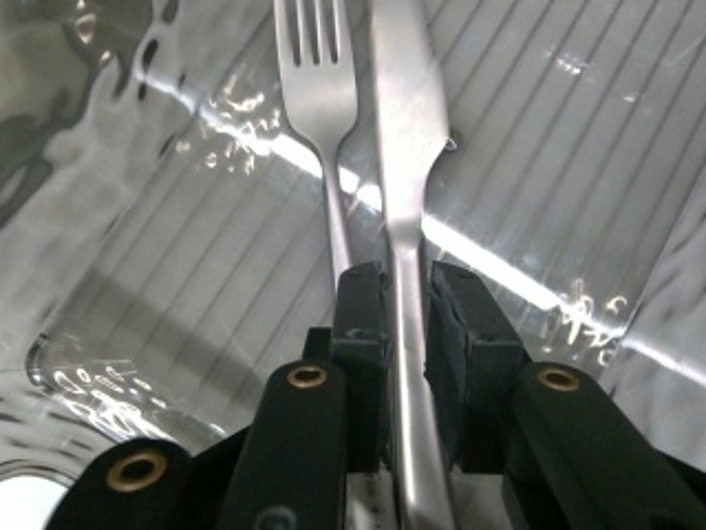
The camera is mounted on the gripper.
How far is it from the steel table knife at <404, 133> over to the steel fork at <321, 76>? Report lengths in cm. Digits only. 3.3
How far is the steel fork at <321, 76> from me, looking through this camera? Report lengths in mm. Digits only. 151
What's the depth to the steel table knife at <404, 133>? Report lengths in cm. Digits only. 14.4
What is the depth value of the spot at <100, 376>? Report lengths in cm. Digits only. 14.1
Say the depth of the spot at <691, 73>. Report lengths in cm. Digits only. 15.5
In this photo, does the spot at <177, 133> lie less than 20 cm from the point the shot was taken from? Yep.
